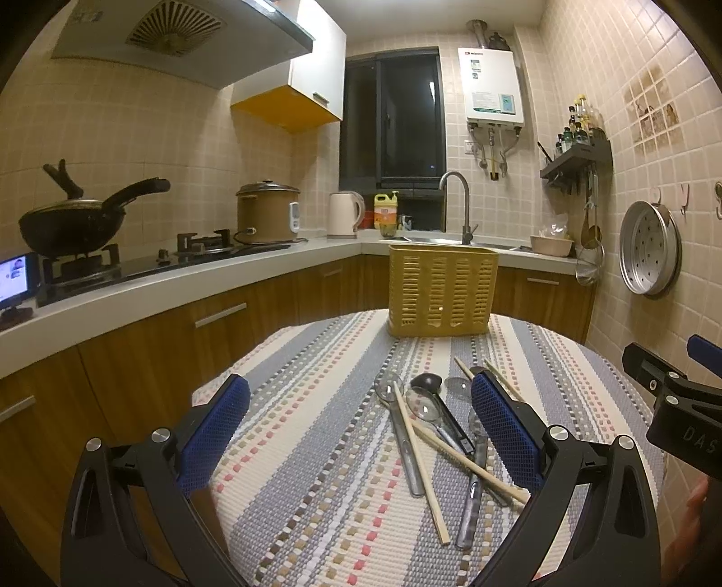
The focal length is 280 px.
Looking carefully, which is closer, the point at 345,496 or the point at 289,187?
the point at 345,496

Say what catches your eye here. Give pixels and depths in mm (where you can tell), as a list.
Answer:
- kitchen counter (180, 280): 409 mm
- wok (67, 226)
- striped cloth (316, 452): 227 mm
- yellow slotted utensil basket (442, 291): 443 mm

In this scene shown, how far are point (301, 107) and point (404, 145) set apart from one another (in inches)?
29.17

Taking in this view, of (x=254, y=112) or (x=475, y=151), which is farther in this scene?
(x=475, y=151)

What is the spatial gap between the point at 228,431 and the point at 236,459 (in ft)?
0.552

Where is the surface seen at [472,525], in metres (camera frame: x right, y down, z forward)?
(0.082, 0.166, 0.141)

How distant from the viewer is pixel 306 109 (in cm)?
116.6

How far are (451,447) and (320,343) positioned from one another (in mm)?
273

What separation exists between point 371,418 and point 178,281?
1.259 feet

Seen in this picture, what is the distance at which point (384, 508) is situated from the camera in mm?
168

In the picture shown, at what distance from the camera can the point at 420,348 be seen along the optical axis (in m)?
0.428

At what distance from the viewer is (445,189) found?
152.9cm

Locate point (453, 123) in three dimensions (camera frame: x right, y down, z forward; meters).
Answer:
(0.566, -1.073, 1.386)

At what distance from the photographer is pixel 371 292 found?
3.974 feet

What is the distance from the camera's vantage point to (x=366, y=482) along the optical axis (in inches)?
7.63

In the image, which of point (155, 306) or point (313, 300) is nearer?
point (155, 306)

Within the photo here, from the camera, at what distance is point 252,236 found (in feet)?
3.303

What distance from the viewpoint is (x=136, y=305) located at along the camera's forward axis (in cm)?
33.1
